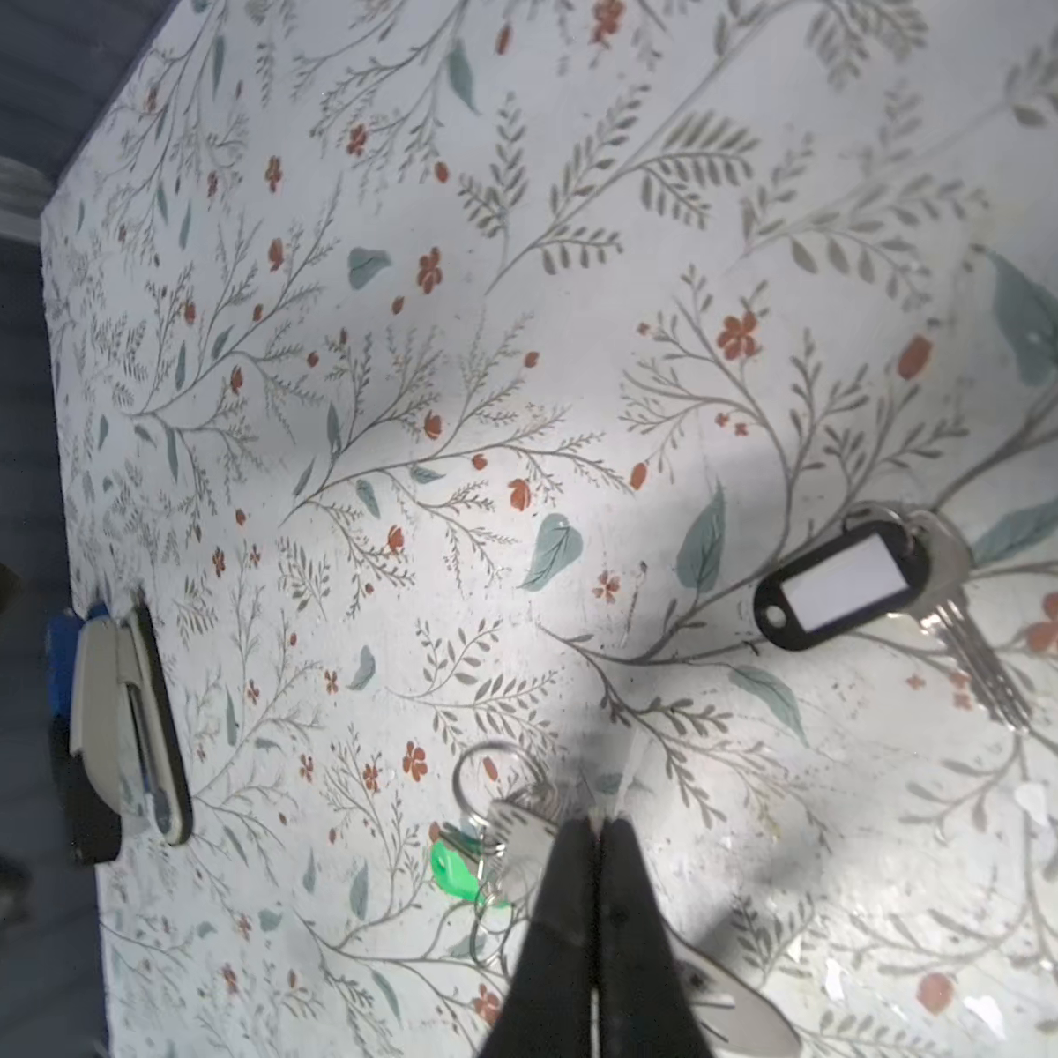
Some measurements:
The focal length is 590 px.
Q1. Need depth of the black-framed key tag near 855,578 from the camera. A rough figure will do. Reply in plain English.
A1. The range from the camera to the black-framed key tag near 855,578 is 0.16 m.

